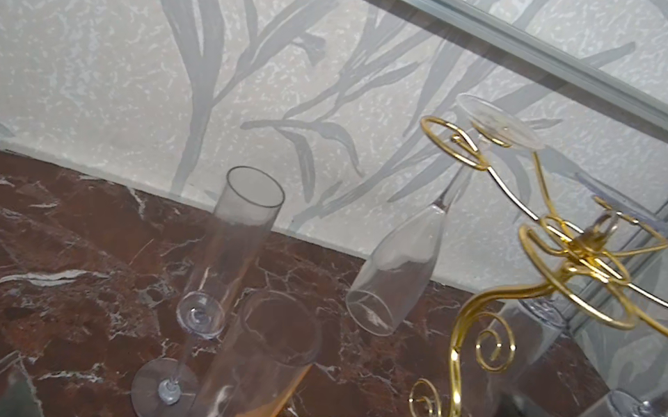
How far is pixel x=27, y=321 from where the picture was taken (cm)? 43.0 cm
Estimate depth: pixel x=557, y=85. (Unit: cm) 75.0 cm
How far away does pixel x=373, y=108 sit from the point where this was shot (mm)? 708 mm
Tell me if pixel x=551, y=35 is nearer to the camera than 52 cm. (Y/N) N
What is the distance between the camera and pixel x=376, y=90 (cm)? 69.0 cm
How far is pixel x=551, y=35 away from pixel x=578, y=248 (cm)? 47.4 cm
